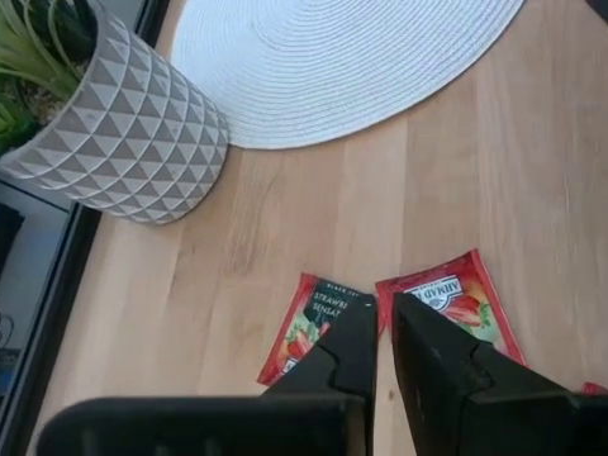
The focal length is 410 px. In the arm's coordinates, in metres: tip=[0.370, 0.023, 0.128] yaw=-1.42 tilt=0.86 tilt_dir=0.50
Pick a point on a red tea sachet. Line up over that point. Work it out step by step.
Red tea sachet: pixel (452, 286)
Going straight down, the gripper lands at: (452, 366)
Offset right in the picture ≈ 0.006 m
Offset up in the picture ≈ 0.042 m
Picture right, in the arm's axes = (cos(yaw), sin(yaw)) = (cos(-1.42), sin(-1.42)) = (0.150, -0.989)
Picture up, in the arm's axes = (-sin(yaw), cos(yaw)) = (0.989, 0.150)
Move = offset right * picture right + offset up * picture up = 0.006 * (0.150, -0.989) + 0.042 * (0.989, 0.150) = (0.042, 0.000) m
Goal = tip + move = (0.370, 0.023) + (0.042, 0.000) = (0.412, 0.023) m
Distance to move = sqrt(0.042^2 + 0.000^2) = 0.042 m
Lined up before the move (within 0.02 m)? 0.042 >= 0.02, so no
